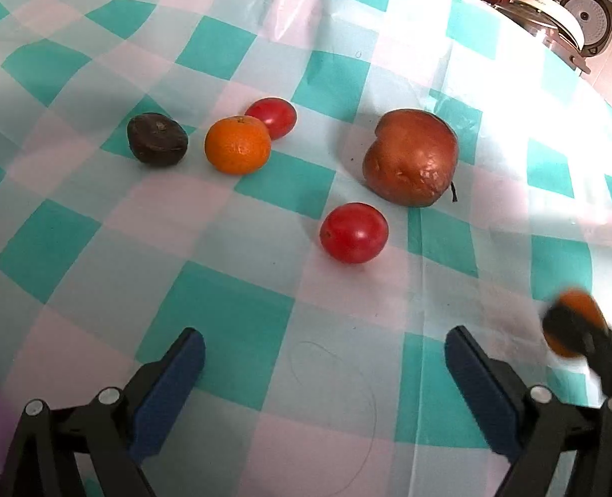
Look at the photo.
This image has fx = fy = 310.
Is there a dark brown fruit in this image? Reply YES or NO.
YES
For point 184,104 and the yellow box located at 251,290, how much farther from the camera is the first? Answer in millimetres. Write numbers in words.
not in this picture
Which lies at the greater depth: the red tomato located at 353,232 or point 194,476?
the red tomato located at 353,232
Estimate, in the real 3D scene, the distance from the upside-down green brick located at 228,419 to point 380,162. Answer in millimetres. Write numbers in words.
can't see any upside-down green brick
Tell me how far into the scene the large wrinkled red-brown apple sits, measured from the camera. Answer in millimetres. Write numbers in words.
one hundred seventy-seven millimetres
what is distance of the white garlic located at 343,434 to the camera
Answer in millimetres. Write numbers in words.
white garlic not found
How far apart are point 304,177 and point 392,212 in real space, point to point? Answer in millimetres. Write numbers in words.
sixty-four millimetres
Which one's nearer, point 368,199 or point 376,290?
point 376,290
